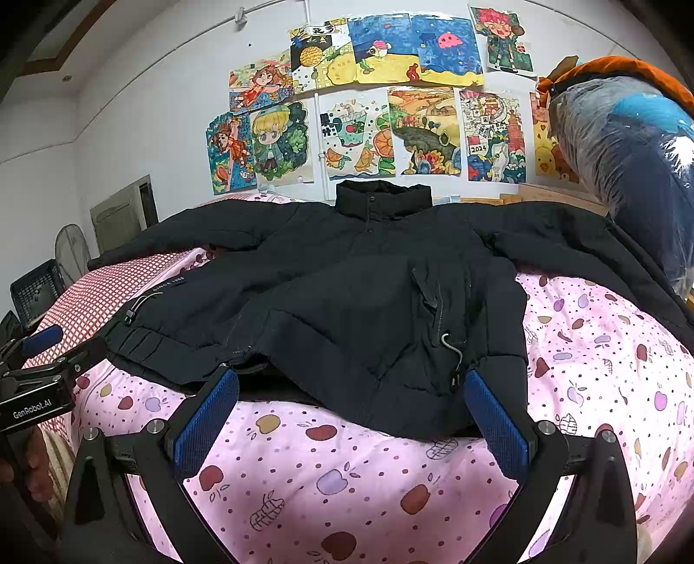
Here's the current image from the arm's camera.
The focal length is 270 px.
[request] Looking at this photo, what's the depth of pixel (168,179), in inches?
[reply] 42.6in
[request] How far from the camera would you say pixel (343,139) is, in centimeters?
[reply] 96.3cm
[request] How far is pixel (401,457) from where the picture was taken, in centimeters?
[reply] 14.6cm
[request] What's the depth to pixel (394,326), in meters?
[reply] 0.218m
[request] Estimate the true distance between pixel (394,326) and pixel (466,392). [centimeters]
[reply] 11.4cm
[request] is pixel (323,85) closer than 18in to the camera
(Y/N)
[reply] N
